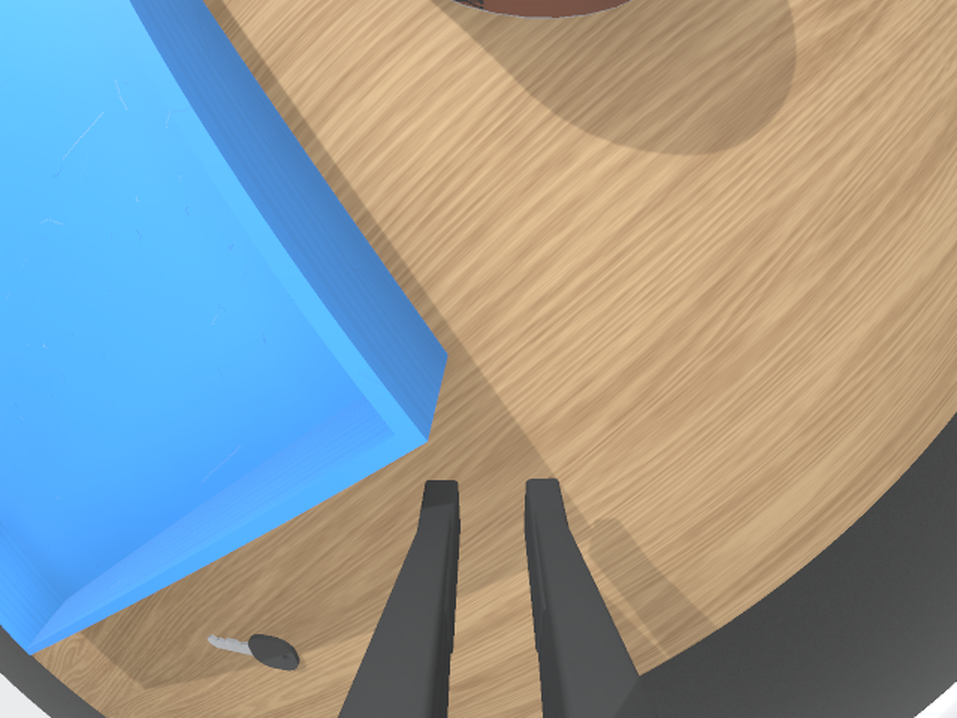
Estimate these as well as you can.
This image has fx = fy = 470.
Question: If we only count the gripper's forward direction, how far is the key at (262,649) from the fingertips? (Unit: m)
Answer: 0.017 m

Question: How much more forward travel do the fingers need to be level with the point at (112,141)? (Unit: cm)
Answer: 2.8 cm

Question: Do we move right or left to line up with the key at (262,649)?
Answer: Left

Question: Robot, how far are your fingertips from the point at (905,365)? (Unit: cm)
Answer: 15.5 cm

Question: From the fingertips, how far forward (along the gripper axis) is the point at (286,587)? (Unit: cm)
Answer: 2.2 cm

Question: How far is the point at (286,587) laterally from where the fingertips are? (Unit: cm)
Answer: Left: 7.6 cm

